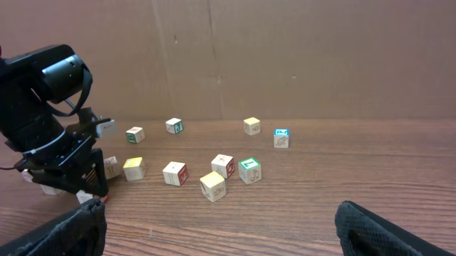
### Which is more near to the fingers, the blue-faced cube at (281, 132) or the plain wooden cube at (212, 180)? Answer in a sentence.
Between the blue-faced cube at (281, 132) and the plain wooden cube at (212, 180), the closer to the fingers is the plain wooden cube.

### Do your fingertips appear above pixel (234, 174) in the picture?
No.

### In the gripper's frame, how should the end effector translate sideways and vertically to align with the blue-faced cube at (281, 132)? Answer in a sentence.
To line the gripper up with the blue-faced cube at (281, 132) in its own frame, it should move 11.2 cm to the right and 13.8 cm down.

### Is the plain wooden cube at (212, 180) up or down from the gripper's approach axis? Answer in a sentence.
For pointing at the plain wooden cube at (212, 180), the required vertical shift in gripper coordinates is down.

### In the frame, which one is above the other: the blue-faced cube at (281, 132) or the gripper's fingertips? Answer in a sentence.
The blue-faced cube at (281, 132) appears above the gripper's fingertips in the frame.

